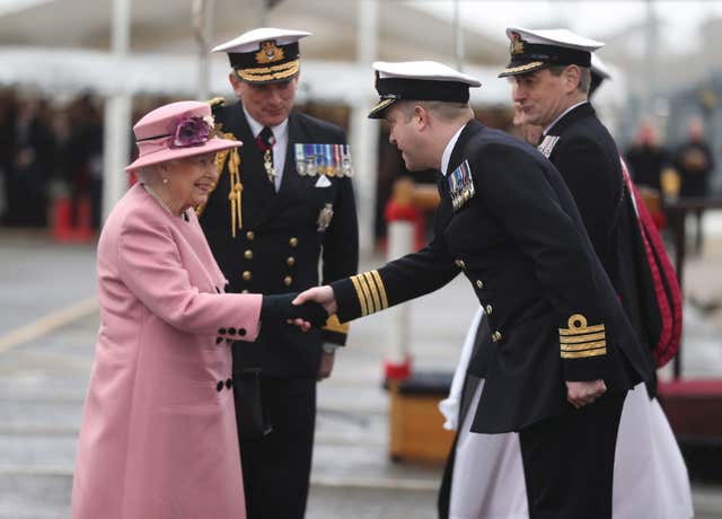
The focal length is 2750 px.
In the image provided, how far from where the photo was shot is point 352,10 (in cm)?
4125

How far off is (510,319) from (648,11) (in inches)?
1822

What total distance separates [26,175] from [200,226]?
34.8 metres

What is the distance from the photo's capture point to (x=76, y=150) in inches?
1682

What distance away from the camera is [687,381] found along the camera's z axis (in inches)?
541

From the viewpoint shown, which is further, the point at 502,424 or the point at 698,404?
the point at 698,404

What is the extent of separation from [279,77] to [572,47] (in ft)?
3.44

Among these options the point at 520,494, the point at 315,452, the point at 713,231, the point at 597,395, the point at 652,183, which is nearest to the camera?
the point at 597,395

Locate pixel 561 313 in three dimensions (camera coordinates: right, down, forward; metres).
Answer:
(0.54, 0.14, 7.35)

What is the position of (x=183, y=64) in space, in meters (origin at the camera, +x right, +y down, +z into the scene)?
(-2.60, -2.84, 40.19)

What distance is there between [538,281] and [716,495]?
215 inches

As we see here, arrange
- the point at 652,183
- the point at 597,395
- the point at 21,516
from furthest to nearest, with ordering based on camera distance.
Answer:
1. the point at 652,183
2. the point at 21,516
3. the point at 597,395

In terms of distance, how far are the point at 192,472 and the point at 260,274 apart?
174cm

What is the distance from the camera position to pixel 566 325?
736 cm

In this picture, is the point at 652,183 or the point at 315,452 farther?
the point at 652,183

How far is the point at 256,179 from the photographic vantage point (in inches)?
371

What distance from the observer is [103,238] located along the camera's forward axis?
305 inches

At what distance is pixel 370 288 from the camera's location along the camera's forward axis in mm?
8656

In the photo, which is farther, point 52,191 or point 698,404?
point 52,191

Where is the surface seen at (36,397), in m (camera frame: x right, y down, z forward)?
(-2.00, 0.85, 16.94)

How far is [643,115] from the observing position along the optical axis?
5762cm

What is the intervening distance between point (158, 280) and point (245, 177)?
1.96m

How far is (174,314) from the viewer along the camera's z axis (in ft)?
24.5
